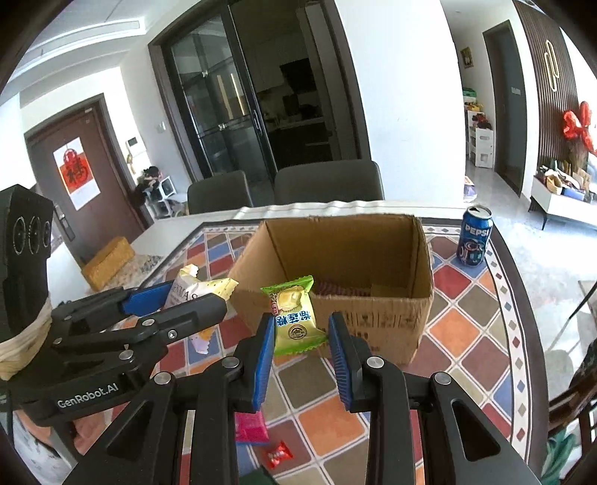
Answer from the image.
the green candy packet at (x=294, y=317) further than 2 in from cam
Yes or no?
yes
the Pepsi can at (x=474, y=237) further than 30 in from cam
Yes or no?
no
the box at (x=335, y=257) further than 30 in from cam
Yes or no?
no
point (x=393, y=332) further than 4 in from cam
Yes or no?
yes
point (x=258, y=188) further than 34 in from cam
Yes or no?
yes
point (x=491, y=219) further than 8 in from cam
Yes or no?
yes
